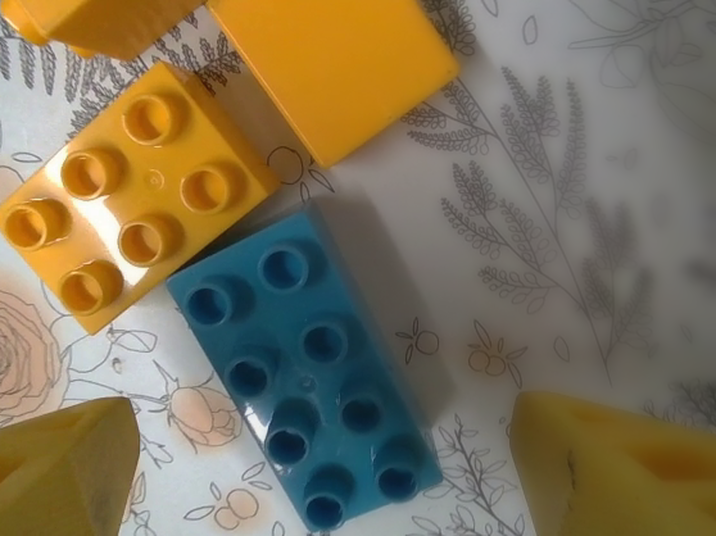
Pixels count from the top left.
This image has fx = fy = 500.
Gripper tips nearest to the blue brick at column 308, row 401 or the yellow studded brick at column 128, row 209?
blue brick
